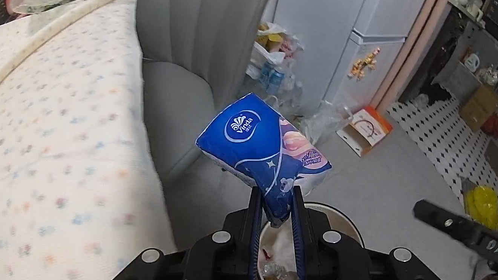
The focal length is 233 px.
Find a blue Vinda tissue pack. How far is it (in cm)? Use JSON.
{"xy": [259, 148], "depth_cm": 12.5}
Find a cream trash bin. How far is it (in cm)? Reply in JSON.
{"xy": [344, 225], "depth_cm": 47.8}
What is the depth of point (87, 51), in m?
0.194
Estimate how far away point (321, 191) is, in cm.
98.8
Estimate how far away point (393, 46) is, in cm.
94.4
